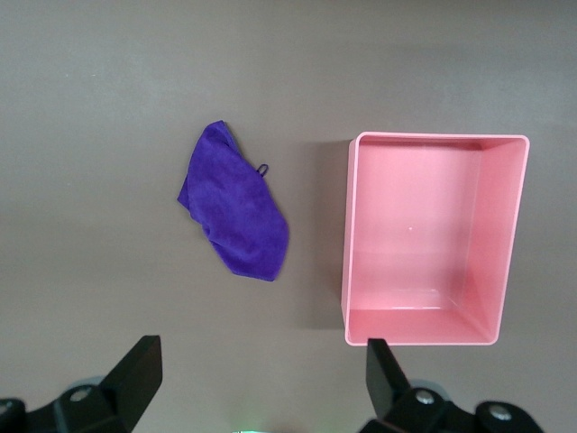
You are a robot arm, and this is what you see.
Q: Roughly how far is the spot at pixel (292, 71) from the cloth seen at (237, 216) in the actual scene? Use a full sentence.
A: The direct distance between the spot at pixel (292, 71) and the cloth seen at (237, 216) works out to 246 millimetres.
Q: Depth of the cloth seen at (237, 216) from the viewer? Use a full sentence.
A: Relative to the camera, the cloth seen at (237, 216) sits at a depth of 579 millimetres.
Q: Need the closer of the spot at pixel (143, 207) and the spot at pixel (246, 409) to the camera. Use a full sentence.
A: In this photo, of the spot at pixel (143, 207) and the spot at pixel (246, 409), the one closer to the camera is the spot at pixel (143, 207).
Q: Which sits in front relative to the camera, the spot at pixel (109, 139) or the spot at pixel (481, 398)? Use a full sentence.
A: Weighing the spot at pixel (109, 139) against the spot at pixel (481, 398) for camera distance, the nearer is the spot at pixel (109, 139).
